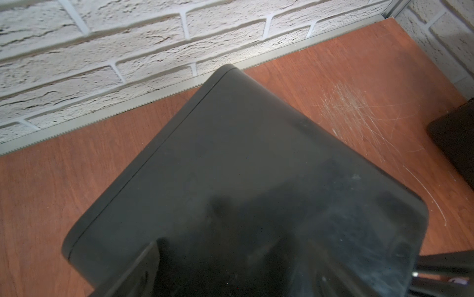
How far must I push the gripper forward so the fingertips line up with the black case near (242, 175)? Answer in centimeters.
4.3 cm
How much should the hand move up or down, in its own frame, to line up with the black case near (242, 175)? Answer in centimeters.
up 1.6 cm
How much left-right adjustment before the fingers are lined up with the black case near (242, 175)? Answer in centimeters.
right 0.7 cm
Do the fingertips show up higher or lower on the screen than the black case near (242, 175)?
lower
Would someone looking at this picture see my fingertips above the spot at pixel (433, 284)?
yes
